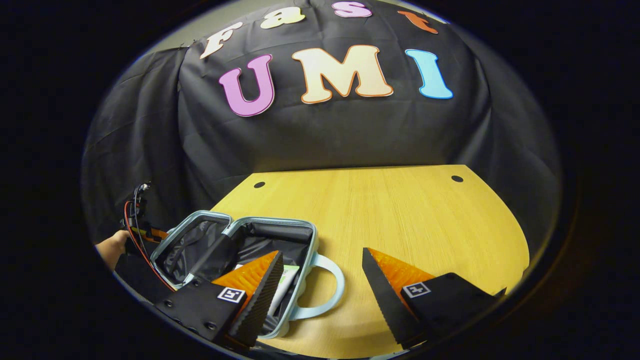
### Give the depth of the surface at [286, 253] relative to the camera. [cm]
35.0cm

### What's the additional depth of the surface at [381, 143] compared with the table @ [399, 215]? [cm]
22.0cm

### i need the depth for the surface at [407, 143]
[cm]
62.1cm

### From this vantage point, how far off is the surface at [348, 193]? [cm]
56.0cm

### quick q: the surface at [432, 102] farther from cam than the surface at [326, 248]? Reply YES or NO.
YES

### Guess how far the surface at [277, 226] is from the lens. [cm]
38.7cm

